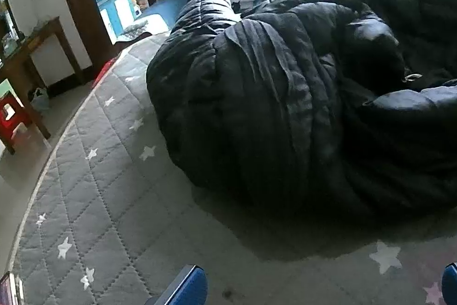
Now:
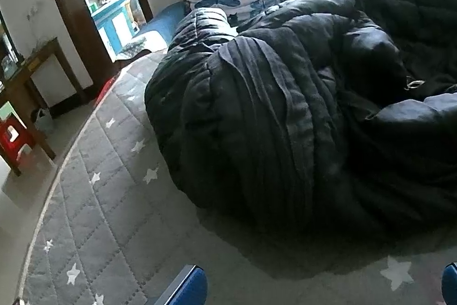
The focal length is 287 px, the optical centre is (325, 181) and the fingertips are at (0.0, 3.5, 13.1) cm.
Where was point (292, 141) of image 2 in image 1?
[292, 121]
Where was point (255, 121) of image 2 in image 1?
[257, 99]
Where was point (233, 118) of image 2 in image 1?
[236, 96]
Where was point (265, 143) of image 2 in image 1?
[265, 121]
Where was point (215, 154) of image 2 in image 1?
[215, 131]
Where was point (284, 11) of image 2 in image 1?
out of view
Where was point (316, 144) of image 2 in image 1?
[314, 125]
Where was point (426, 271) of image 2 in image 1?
[414, 257]
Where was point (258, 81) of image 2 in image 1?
[261, 62]
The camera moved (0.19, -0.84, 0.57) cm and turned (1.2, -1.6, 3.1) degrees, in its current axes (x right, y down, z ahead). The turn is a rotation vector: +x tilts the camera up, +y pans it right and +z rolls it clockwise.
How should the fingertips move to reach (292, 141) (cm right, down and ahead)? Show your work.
Match in image 1: (292, 121)
Lens distortion: small
Corrected for the turn = (292, 121) rotated by (-1.2, 1.6, -3.1) degrees = (297, 129)
Parallax in y = 129 − 141 = -12 px
Pixels from centre = 129 − 181 = -52 px
Depth = (focal length × move down − pixels from centre × move ahead) ÷ parallax = (287 × (-0.84) − (-52) × 0.57) ÷ (-12) = (-241.08 − (-29.64)) ÷ (-12) = -211.44 ÷ (-12) = 17.6 cm
Right of the camera = (x − centre x) × depth ÷ focal length = (292 − 325) × 17.6 ÷ 287 = -2.0 cm
Down from the camera = (y − centre y) × depth ÷ focal length = (141 − 181) × 17.6 ÷ 287 = -2.5 cm
From the fingertips = (right, down, depth) − fingertips = (-2.0, -2.5, 17.6) − (0.0, 3.5, 13.1) = (-2.0, -6.0, 4.5) cm
Between the fingers? no
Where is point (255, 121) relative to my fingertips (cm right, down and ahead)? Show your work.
Match in image 1: (257, 99)
Lens distortion: small
Corrected for the turn = (257, 99) rotated by (-1.2, 1.6, -3.1) degrees = (262, 109)
Parallax in y = 109 − 121 = -12 px
Pixels from centre = 109 − 181 = -72 px
Depth = (focal length × move down − pixels from centre × move ahead) ÷ parallax = (287 × (-0.84) − (-72) × 0.57) ÷ (-12) = (-241.08 − (-41.04)) ÷ (-12) = -200.04 ÷ (-12) = 16.7 cm
Right of the camera ≈ -4.2 cm
Down from the camera ≈ -3.6 cm
From the fingertips = (right, down, depth) − fingertips = (-4.2, -3.6, 16.7) − (0.0, 3.5, 13.1) = (-4.2, -7.1, 3.6) cm
Between the fingers? no
